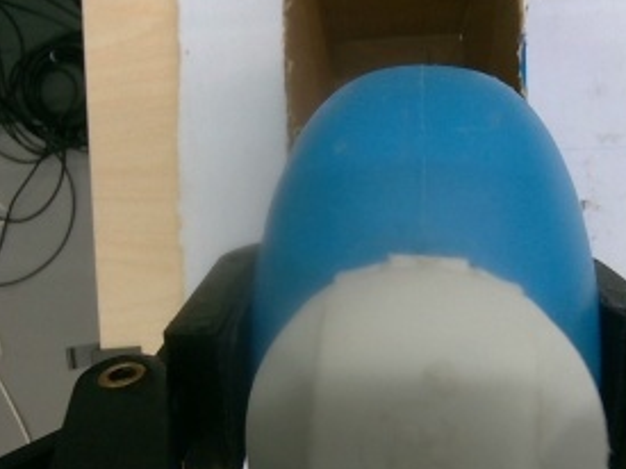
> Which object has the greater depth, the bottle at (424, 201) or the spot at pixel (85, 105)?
The spot at pixel (85, 105)
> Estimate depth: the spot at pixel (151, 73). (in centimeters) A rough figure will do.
42cm
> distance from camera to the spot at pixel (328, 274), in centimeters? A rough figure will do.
7cm
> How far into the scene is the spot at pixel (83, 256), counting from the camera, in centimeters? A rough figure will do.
116cm
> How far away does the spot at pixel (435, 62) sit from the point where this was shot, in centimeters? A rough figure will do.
36cm
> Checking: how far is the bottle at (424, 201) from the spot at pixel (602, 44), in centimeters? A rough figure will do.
36cm
